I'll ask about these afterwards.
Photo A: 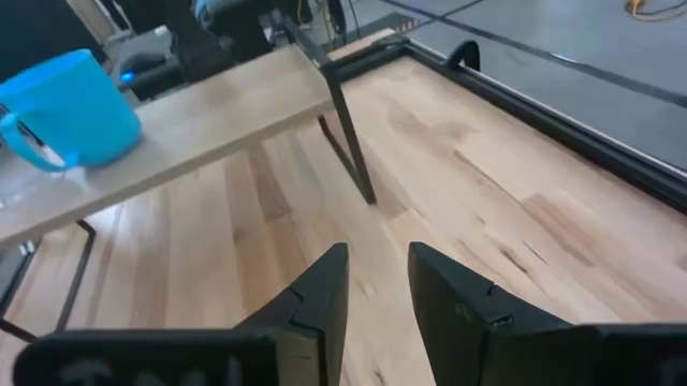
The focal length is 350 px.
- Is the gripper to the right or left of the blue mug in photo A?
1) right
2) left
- 1
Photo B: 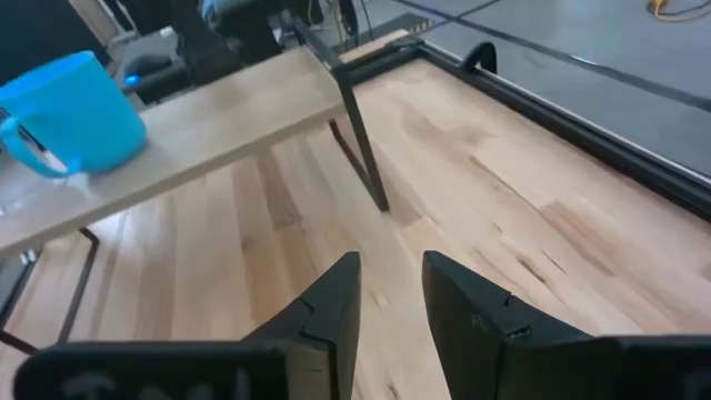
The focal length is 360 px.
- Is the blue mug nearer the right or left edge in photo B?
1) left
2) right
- 1
